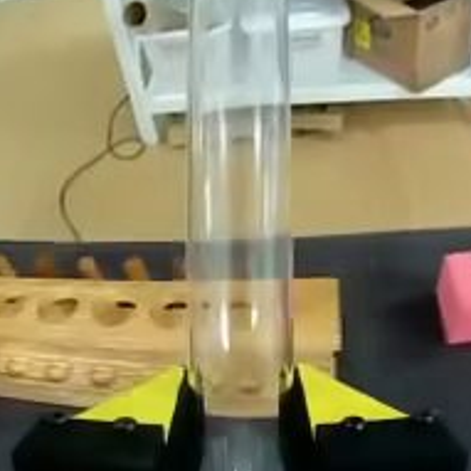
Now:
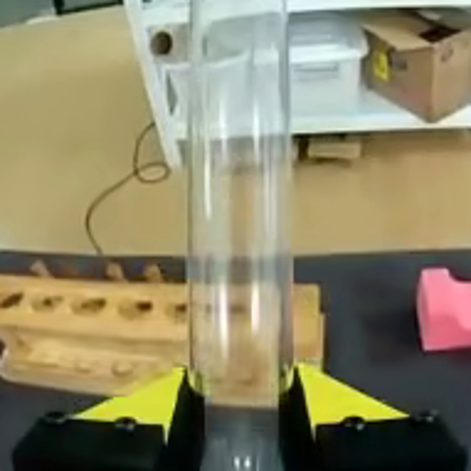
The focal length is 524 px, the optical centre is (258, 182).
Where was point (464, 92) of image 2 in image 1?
[449, 61]
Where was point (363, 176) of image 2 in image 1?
[346, 149]
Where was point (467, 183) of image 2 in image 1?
[452, 156]
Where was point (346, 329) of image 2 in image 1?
[361, 323]
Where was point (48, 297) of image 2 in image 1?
[11, 297]
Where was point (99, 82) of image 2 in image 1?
[70, 57]
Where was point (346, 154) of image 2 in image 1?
[327, 125]
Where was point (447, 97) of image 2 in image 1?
[432, 66]
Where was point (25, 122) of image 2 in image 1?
out of view
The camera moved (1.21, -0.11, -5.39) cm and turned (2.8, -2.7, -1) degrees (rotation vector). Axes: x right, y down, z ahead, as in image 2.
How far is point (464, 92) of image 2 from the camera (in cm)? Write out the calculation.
Same point in image 1: (449, 61)
Lens distortion: too large to triangulate
Depth by eye ≈ 155.1 cm
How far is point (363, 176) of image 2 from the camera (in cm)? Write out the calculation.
Same point in image 1: (346, 149)
Lens distortion: small
Without the rotation = (346, 149) rotated by (-2.8, 2.7, 1) degrees = (372, 176)
Shift in x = 372 − 363 = 9 px, too small to triangulate
Depth by eye ≈ 164.7 cm
